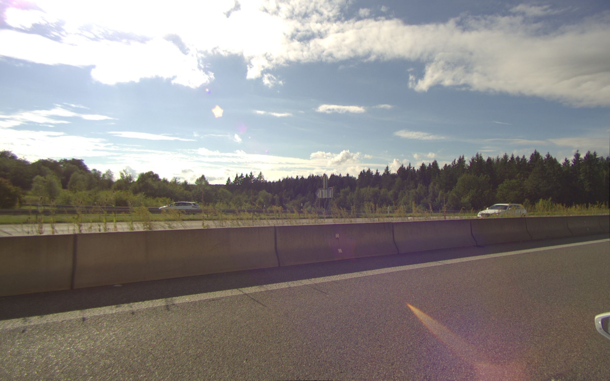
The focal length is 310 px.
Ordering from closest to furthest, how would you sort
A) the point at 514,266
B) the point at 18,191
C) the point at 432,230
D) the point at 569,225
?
the point at 514,266, the point at 432,230, the point at 569,225, the point at 18,191

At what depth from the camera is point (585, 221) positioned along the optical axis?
590 inches

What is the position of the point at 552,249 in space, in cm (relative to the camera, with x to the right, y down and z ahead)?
(712, 159, 911)

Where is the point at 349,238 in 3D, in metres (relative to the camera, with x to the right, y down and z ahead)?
(1.06, 1.11, 7.83)

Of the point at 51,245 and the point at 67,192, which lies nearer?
the point at 51,245

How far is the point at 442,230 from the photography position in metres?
9.61

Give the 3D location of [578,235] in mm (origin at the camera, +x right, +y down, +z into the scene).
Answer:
(11041, 1674, 12745)

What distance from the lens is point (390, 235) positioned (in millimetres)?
8513

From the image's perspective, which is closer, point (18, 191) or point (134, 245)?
point (134, 245)

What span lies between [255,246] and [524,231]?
10.7 meters

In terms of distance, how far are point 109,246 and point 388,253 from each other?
6.11 meters

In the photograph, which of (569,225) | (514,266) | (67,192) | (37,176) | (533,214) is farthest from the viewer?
(37,176)

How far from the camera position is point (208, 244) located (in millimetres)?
6028

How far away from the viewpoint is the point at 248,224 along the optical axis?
800cm

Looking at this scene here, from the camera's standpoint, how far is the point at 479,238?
10320mm

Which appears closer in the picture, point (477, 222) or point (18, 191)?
point (477, 222)

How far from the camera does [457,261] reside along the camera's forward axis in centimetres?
735

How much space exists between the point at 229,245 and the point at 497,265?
5832mm

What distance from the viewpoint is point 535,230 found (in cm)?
1228

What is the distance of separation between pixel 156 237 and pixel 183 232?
0.46 m

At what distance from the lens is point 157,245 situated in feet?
18.3

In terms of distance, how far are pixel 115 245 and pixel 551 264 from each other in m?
8.97

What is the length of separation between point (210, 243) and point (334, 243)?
2.92 m
